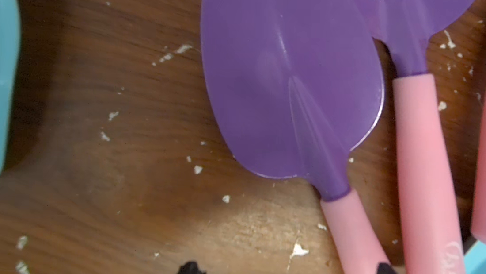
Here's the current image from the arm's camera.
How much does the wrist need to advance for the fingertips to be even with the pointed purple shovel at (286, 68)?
About 2.1in along the axis.
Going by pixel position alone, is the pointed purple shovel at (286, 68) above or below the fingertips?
The pointed purple shovel at (286, 68) appears above the fingertips in the picture.
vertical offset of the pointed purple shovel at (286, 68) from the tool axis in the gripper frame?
It's 1.6in up in the gripper's frame.
